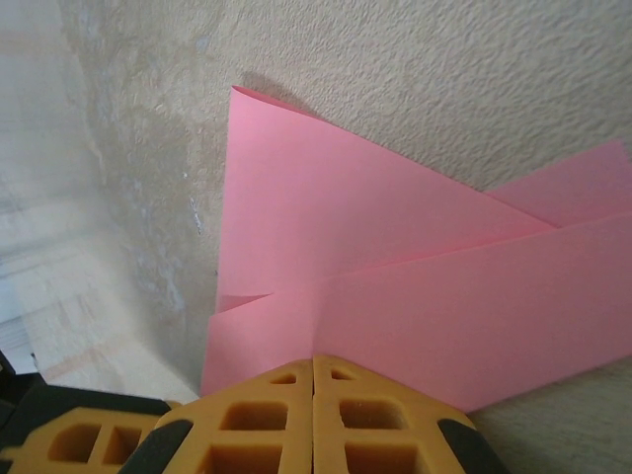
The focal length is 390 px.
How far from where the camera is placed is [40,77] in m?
0.181

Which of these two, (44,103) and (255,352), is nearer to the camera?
(255,352)

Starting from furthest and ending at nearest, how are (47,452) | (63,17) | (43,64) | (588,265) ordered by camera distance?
(43,64), (63,17), (47,452), (588,265)

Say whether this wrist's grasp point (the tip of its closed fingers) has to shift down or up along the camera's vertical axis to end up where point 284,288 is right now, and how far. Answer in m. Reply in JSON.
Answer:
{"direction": "up", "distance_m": 0.021}

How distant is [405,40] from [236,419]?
0.228ft

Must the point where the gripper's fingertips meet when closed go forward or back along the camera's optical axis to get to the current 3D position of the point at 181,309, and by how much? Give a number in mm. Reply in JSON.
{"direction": "forward", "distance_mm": 49}

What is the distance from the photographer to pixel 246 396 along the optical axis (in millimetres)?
72

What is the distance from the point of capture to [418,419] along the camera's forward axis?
6.3cm

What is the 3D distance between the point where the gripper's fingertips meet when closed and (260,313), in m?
0.021

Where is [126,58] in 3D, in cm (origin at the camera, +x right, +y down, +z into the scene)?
(-5.7, -5.3, 11.7)

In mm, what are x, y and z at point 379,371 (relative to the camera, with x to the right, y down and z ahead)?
(13, 28, 78)

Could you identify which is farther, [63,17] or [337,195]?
[63,17]

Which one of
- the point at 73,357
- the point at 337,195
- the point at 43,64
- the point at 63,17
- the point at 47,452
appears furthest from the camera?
the point at 73,357

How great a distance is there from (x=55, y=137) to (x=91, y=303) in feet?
0.338

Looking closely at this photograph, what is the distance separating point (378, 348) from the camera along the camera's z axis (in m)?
0.077

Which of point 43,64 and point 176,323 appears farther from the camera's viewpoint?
point 43,64

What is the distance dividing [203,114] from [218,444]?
0.245 ft

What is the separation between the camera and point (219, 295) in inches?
4.55

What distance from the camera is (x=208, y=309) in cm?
12.7

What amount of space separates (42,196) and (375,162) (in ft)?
0.853

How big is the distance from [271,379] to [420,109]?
58 mm

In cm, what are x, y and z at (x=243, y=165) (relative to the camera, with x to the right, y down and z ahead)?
(-1.6, -1.6, 9.0)

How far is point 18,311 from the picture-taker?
0.595m

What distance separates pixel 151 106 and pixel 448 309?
3.96 inches

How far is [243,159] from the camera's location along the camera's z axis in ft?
0.294

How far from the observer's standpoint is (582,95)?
44mm

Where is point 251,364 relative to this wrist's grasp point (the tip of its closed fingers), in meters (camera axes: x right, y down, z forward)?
(-0.018, 0.003, 0.017)
